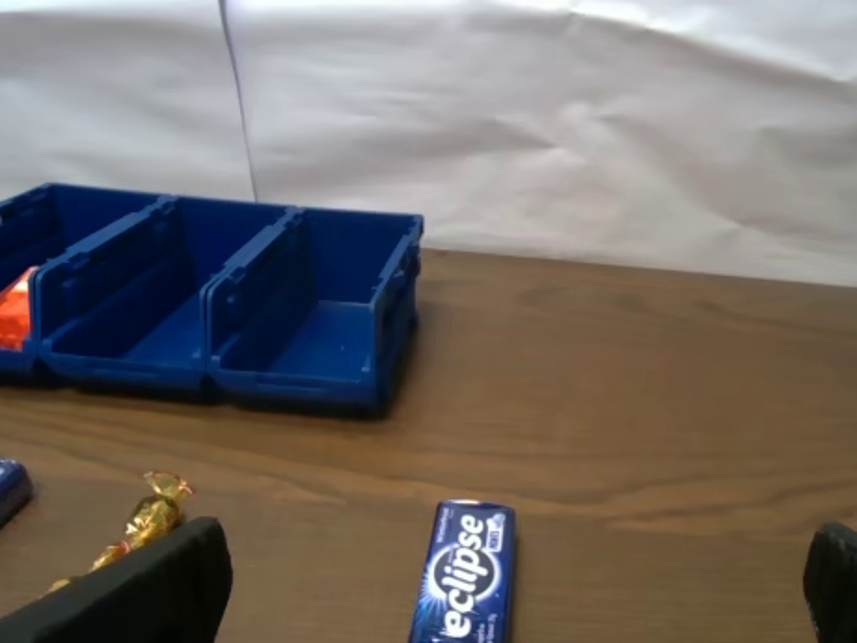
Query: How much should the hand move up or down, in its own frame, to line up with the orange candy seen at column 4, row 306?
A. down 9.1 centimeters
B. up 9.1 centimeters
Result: A.
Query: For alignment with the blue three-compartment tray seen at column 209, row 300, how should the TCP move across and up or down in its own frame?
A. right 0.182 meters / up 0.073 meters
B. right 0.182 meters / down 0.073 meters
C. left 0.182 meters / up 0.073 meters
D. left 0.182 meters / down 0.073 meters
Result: D.
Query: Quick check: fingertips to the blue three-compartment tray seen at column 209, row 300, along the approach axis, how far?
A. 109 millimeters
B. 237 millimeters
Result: B.
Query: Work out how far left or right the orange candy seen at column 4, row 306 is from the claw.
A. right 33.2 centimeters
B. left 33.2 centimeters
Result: B.
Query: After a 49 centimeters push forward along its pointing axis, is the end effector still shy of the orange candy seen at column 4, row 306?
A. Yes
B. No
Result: B.
